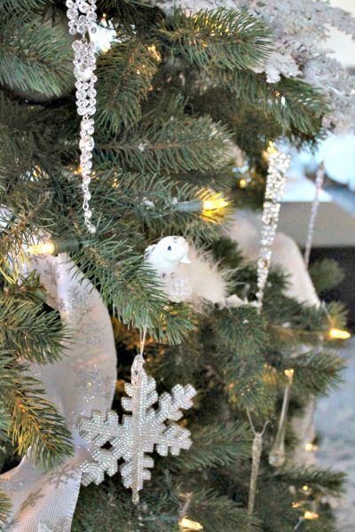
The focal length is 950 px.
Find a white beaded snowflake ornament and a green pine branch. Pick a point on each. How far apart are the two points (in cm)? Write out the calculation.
White beaded snowflake ornament: pixel (137, 430), depth ~ 80.1 cm
Green pine branch: pixel (169, 146), depth ~ 78.4 cm
Offset across the image ~ 23.9 cm
Depth offset = 80.1 - 78.4 = 1.7 cm
Straight-line distance = sqrt(offset across the image**2 + depth offset**2) = sqrt(23.9**2 + 1.7**2) = 24.0 cm
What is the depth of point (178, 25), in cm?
76.3
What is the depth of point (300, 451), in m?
1.136
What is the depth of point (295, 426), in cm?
116.1
